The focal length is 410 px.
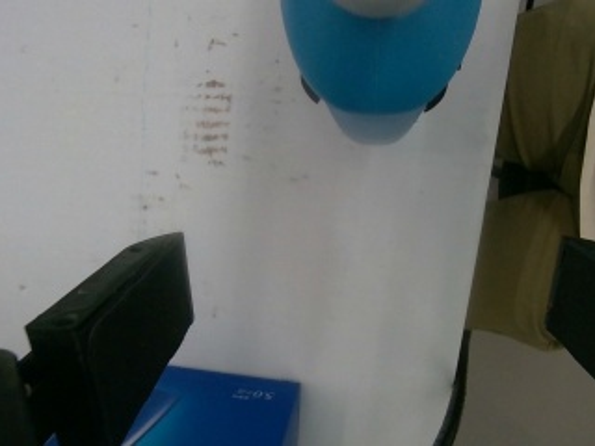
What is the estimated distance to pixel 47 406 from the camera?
0.217 ft

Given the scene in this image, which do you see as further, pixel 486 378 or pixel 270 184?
pixel 486 378

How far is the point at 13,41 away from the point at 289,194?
10.92 inches

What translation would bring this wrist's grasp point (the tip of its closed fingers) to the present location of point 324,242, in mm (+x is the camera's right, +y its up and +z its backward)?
(6, -9, -238)

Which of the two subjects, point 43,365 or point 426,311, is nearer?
point 43,365

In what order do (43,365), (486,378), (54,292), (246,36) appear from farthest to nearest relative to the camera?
(486,378), (54,292), (246,36), (43,365)

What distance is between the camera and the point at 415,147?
1.077ft

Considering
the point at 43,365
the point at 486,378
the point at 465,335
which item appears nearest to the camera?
the point at 43,365

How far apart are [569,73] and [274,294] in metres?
0.349

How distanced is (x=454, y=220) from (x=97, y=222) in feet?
1.041

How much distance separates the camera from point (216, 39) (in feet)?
1.126

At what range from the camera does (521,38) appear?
1.254 ft

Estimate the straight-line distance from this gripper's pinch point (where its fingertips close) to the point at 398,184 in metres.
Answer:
0.235

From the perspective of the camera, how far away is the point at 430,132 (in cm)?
32.5

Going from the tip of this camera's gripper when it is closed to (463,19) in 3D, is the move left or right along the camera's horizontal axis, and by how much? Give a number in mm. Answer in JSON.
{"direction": "right", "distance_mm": 21}

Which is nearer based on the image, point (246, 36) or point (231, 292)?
point (246, 36)

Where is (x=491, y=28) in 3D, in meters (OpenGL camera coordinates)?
(0.154, 0.154, -0.308)

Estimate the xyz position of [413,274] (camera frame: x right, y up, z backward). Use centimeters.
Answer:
(10.0, -4.4, -34.1)

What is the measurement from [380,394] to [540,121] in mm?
317

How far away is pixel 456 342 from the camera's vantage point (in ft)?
1.124

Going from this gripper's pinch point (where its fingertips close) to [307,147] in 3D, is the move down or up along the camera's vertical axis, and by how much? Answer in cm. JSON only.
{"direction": "up", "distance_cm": 7.1}

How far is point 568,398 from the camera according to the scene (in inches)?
37.67

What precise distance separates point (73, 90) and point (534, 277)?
47.7 centimetres

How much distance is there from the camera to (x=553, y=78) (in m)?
0.373

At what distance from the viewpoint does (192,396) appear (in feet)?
1.130

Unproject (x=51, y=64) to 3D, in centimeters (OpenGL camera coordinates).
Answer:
(-21.5, 14.0, -36.9)

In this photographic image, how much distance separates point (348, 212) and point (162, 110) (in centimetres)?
18.3
